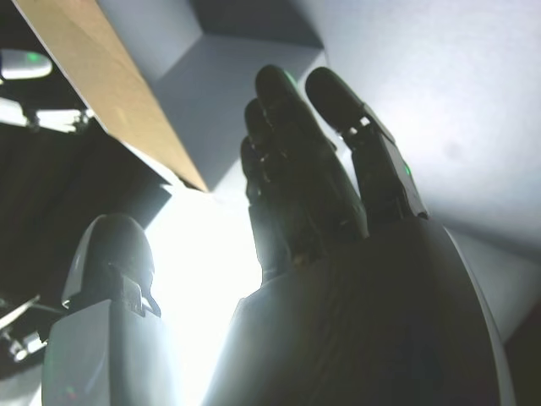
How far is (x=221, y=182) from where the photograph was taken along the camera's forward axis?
22.2 centimetres

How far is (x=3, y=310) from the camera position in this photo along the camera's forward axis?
14.94 inches

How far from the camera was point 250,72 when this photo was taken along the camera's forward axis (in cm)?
28.0

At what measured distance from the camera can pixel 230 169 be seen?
225mm

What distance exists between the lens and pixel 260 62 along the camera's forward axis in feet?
0.931

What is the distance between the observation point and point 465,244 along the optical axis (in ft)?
1.247

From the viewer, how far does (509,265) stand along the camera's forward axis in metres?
0.348
